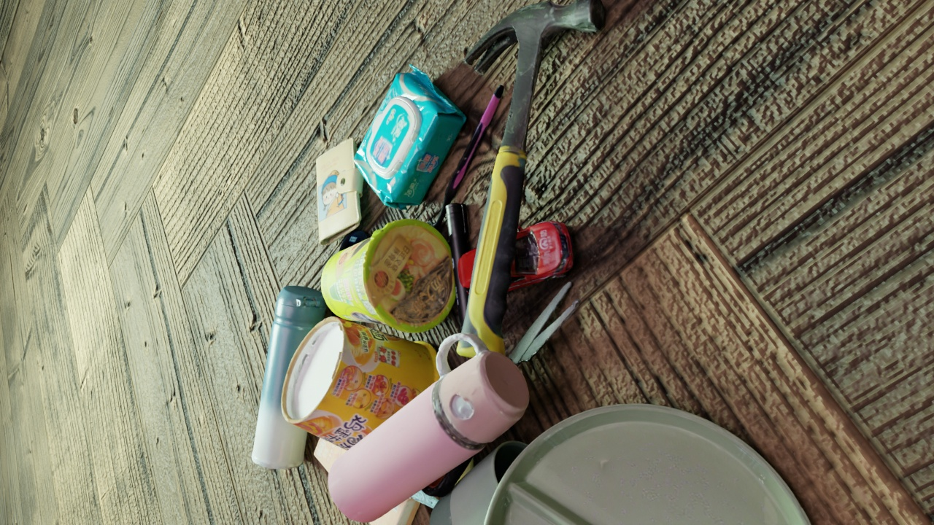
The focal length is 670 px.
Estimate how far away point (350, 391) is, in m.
0.610
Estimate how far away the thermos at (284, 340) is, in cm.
82.9
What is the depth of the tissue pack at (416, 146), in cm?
71.6
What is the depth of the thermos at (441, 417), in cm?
55.7
